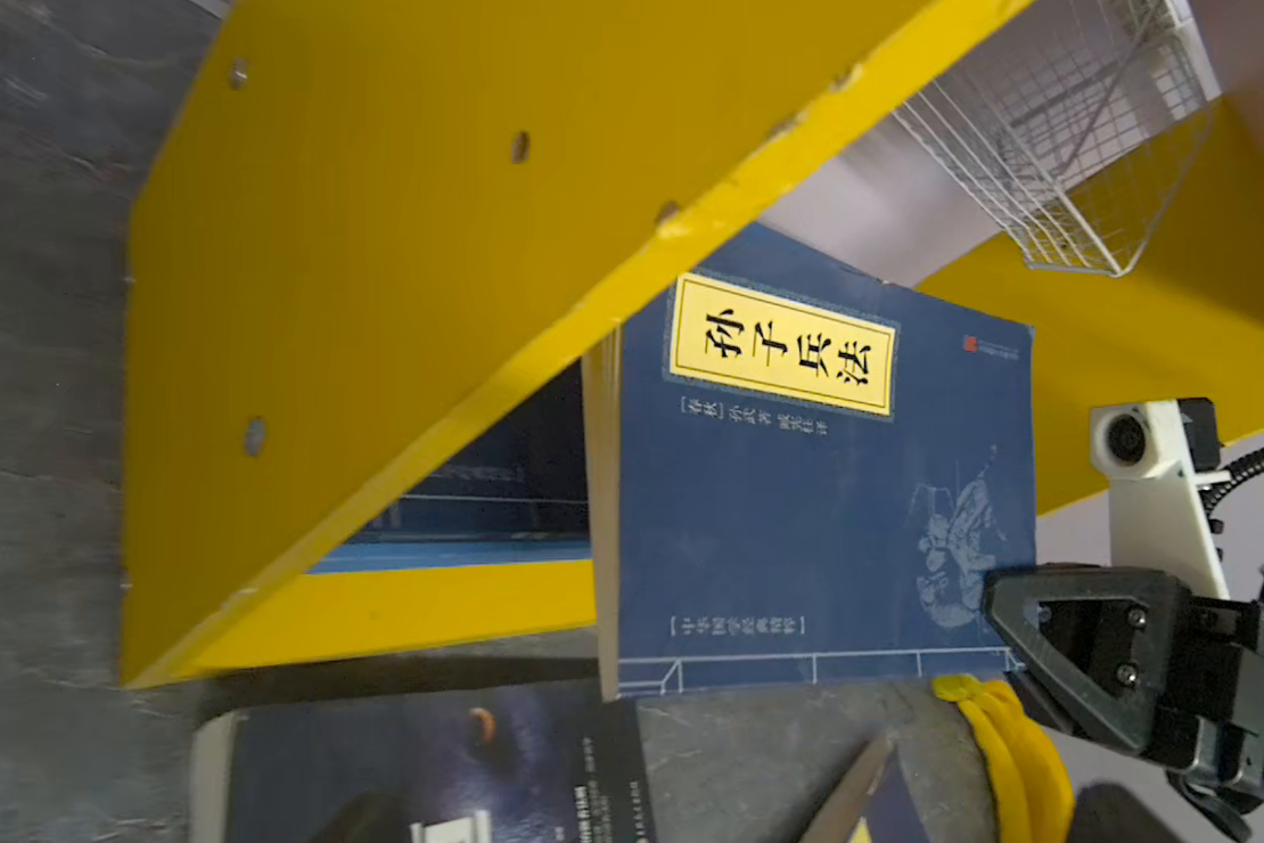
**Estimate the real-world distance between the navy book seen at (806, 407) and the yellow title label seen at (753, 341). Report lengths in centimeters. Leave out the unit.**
2.8

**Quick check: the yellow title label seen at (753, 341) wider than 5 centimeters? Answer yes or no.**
No

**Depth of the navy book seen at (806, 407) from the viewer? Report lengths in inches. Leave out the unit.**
9.9

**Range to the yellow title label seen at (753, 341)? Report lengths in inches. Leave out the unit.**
9.5

